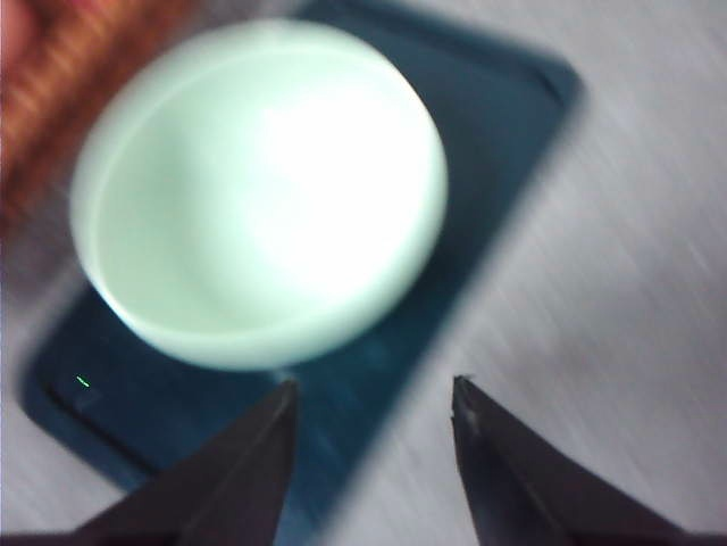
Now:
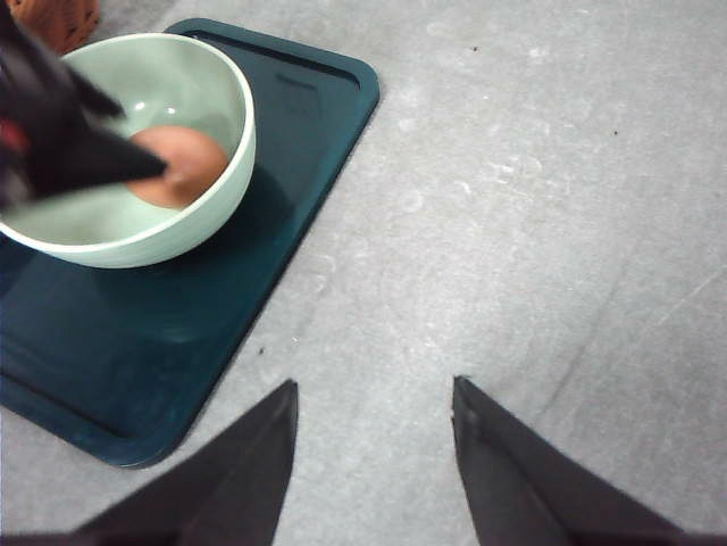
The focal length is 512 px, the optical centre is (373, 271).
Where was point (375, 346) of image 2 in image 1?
hidden
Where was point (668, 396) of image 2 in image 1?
out of view
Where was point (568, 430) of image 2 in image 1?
out of view
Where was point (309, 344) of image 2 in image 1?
hidden
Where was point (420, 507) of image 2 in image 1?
out of view
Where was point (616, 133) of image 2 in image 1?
out of view
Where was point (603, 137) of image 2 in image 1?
out of view
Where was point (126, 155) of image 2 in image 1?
moved
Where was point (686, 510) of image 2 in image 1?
out of view
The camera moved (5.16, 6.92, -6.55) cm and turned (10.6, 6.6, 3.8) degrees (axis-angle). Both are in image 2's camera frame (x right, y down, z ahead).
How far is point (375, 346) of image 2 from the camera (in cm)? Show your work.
Match in image 1: hidden, so can't triangulate
Depth by eye ≈ 25.6 cm
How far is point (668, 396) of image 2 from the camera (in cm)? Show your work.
Match in image 1: out of view, so can't triangulate
Depth by eye ≈ 23.7 cm
